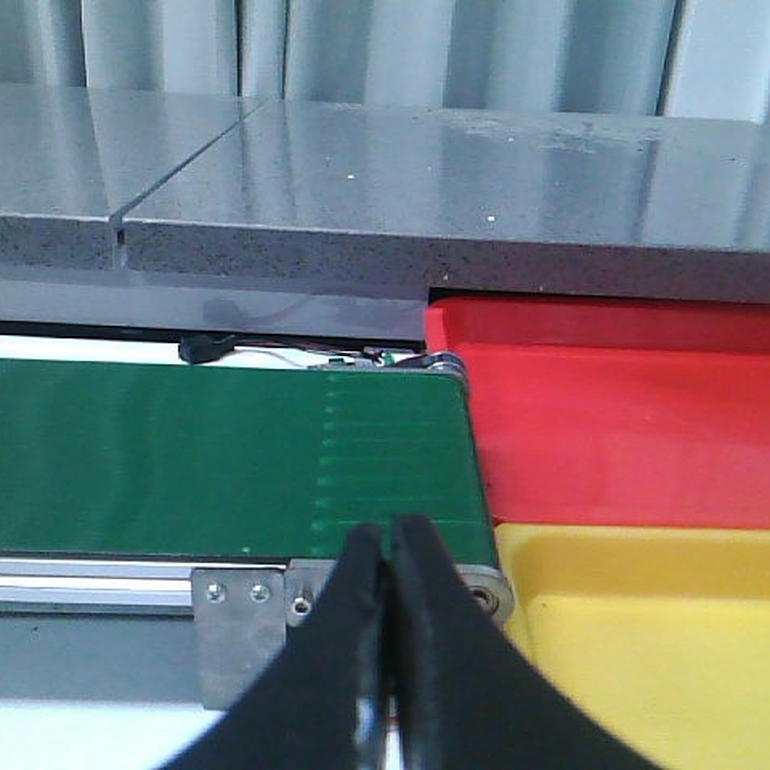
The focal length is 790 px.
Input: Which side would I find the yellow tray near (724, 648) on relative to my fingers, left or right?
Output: Right.
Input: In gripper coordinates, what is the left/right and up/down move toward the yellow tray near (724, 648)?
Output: 5.6 in to the right and 6.3 in down.
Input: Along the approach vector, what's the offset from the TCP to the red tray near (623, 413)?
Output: 14.6 in.
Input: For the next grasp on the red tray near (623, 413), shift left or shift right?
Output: Right.
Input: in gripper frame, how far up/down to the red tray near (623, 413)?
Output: 5.4 in down.
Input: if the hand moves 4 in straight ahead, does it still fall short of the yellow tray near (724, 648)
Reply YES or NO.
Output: YES.
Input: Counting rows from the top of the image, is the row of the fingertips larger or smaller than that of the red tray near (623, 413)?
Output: Larger.
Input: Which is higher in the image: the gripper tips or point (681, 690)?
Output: The gripper tips.
